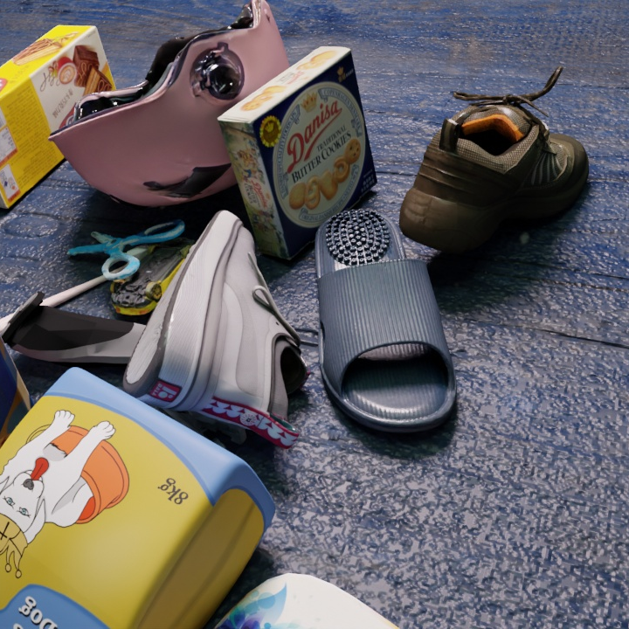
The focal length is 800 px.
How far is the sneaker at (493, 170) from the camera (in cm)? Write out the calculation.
Edge pixels: (399, 214), (588, 159)
Real span parallel to the image plane ≈ 17.2 cm
Apparent span = √((588 - 399)² + (214 - 159)²) = 197 px
Distance = focal length · real span / apparent span = 800 · 17.2 / 197 = 69.8 cm
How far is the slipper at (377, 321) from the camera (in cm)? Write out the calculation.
Edge pixels: (362, 209), (398, 433)
Real span parallel to the image plane ≈ 18.4 cm
Apparent span = √((398 - 362)² + (433 - 209)²) = 227 px
Distance = focal length · real span / apparent span = 800 · 18.4 / 227 = 64.8 cm
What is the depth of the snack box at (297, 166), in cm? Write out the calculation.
Edge pixels: (346, 48), (270, 255)
Real span parallel to the image plane ≈ 20.6 cm
Apparent span = √((346 - 270)² + (255 - 48)²) = 221 px
Distance = focal length · real span / apparent span = 800 · 20.6 / 221 = 74.6 cm
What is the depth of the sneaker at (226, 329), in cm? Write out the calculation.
Edge pixels: (230, 212), (167, 409)
Real span parallel to the image plane ≈ 16.7 cm
Apparent span = √((230 - 167)² + (409 - 212)²) = 207 px
Distance = focal length · real span / apparent span = 800 · 16.7 / 207 = 64.5 cm
